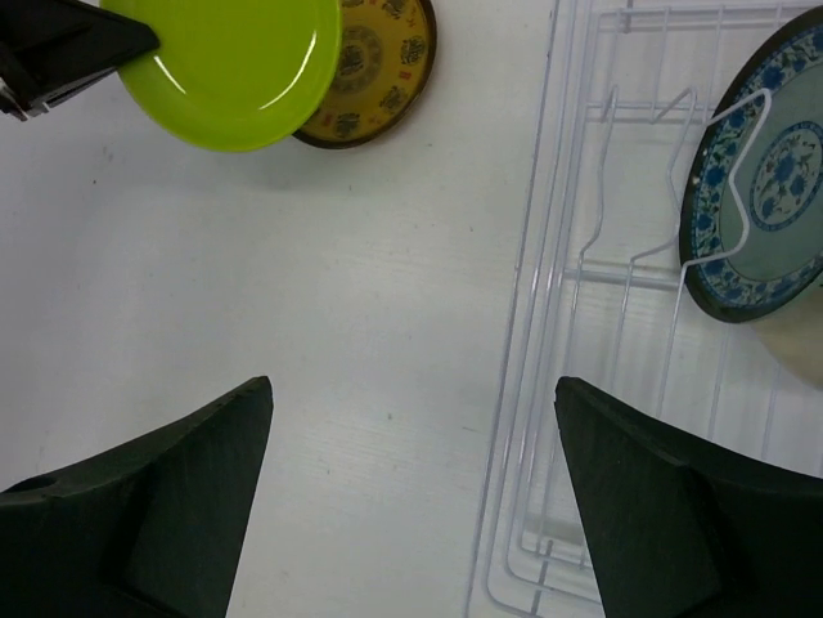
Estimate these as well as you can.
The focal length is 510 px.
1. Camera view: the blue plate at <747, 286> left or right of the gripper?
right
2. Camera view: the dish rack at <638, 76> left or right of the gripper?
right
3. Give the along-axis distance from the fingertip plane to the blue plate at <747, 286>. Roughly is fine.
roughly 10cm
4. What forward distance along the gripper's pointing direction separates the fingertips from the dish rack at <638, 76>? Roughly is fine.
roughly 26cm
